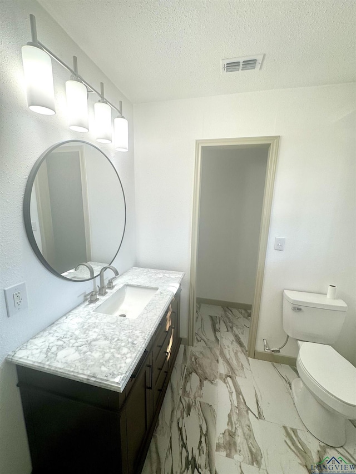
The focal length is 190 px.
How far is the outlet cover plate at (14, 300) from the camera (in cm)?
87.0
